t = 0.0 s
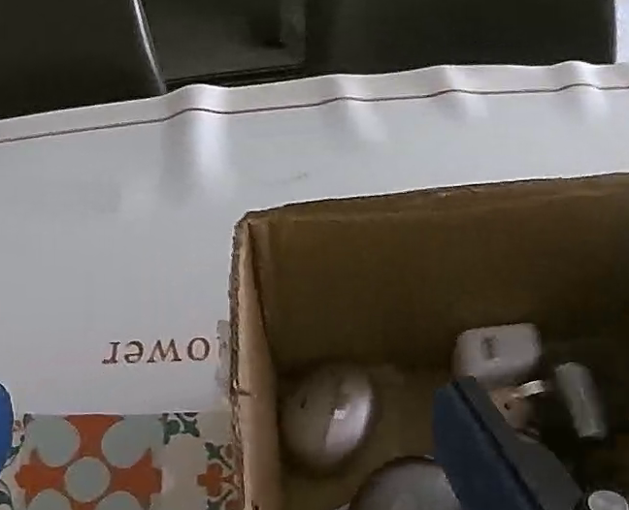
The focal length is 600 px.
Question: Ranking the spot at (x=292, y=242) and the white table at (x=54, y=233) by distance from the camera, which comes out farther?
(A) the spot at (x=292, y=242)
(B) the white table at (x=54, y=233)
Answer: (B)

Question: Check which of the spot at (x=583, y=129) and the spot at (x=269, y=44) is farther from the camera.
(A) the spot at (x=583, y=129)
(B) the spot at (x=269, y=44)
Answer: (B)

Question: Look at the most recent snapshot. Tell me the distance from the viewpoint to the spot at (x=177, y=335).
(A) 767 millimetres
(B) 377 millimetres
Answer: (B)

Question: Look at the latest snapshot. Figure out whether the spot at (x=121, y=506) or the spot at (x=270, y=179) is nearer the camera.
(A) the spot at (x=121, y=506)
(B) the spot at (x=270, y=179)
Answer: (A)

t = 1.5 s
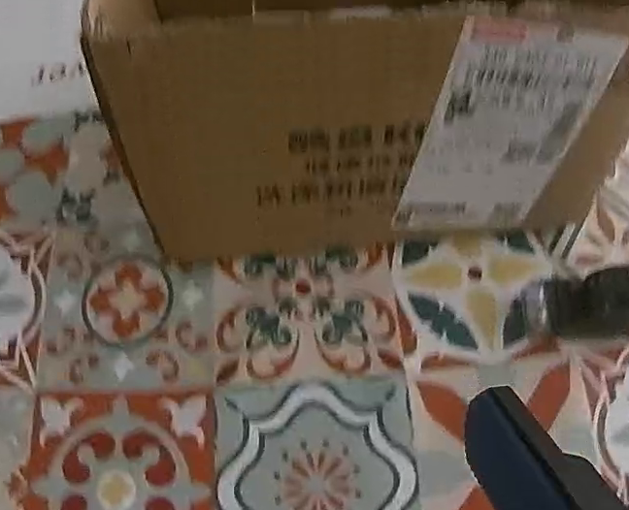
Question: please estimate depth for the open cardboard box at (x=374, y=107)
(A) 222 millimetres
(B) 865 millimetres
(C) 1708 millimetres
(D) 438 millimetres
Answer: (A)

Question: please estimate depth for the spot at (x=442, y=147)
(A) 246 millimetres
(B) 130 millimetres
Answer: (A)

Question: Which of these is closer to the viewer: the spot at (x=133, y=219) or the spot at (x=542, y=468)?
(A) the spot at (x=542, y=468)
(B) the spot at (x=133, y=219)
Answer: (A)

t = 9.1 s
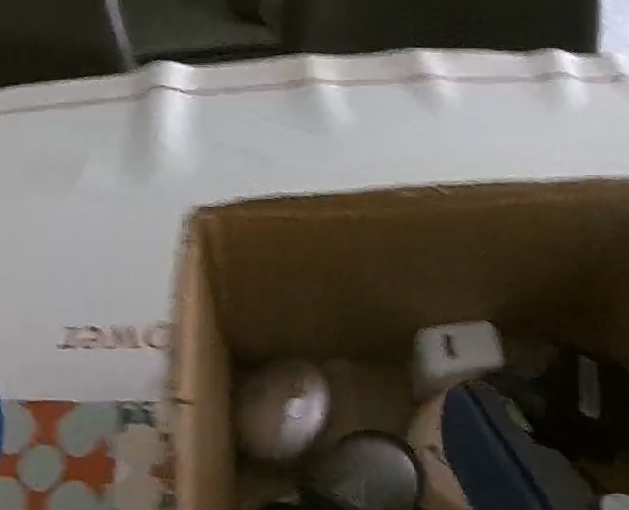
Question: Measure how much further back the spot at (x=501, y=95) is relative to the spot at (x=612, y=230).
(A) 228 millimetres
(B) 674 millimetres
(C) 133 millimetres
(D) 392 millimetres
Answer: (A)

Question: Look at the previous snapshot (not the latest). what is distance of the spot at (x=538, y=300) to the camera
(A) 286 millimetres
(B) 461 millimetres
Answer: (A)

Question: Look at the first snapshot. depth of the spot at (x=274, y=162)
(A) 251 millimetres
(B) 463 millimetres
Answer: (B)

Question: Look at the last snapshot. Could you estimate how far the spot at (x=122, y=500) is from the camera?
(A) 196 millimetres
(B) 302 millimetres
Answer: (B)

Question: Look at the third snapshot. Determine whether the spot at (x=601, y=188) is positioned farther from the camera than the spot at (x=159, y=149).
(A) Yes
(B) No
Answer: (B)

